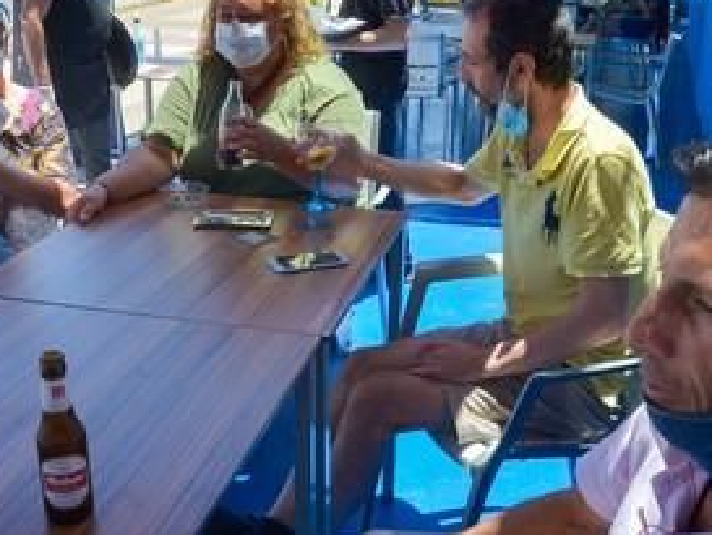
Guess the length of the brown beer bottle seen at (61, 447).
0.7ft
What's the brown beer bottle seen at (61, 447)'s width?
0.2ft
Which is closest to the camera between the brown beer bottle seen at (61, 447) and the man in yellow polo shirt seen at (541, 277)?
the brown beer bottle
